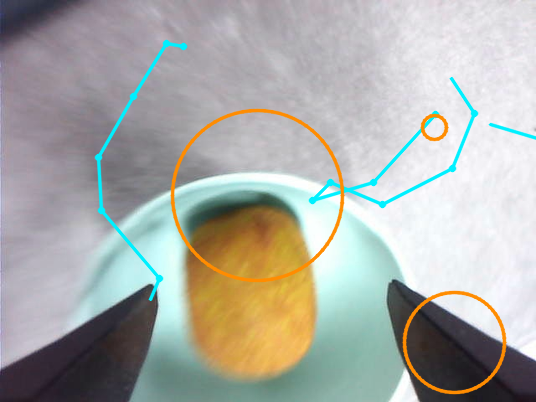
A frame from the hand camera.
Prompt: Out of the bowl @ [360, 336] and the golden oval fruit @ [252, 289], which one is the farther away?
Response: The bowl, it's more distant.

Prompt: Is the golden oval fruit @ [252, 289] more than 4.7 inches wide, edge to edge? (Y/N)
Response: N.

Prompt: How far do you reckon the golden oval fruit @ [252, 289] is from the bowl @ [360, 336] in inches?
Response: ~3.2 inches

